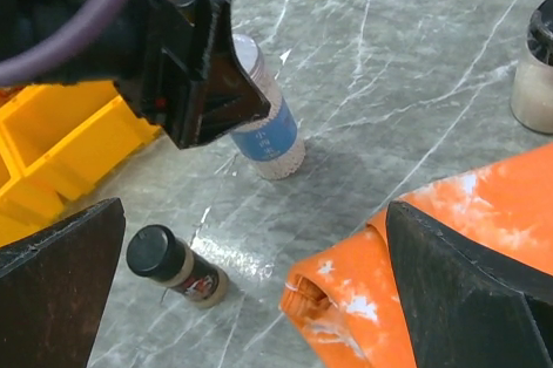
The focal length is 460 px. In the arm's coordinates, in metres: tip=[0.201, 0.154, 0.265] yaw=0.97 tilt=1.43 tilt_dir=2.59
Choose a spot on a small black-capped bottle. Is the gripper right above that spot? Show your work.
Small black-capped bottle: at (161, 258)
Where the gripper would land: (361, 330)
Offset right in the picture ≈ -0.133 m
Offset up in the picture ≈ 0.049 m
Picture right, in the arm's axes = (cos(yaw), sin(yaw)) = (cos(0.97), sin(0.97)) = (0.565, 0.825)
Picture up, in the arm's axes = (-sin(yaw), cos(yaw)) = (-0.825, 0.565)
Move = offset right · picture right + offset up · picture up = -0.133 · (0.565, 0.825) + 0.049 · (-0.825, 0.565) = (-0.116, -0.082) m
Target = tip + move = (0.201, 0.154) + (-0.116, -0.082) = (0.085, 0.072) m
Distance to move = √((-0.116)² + (-0.082)²) = 0.142 m
Lined up (within 0.02 m)? 0.142 ≥ 0.02, so no
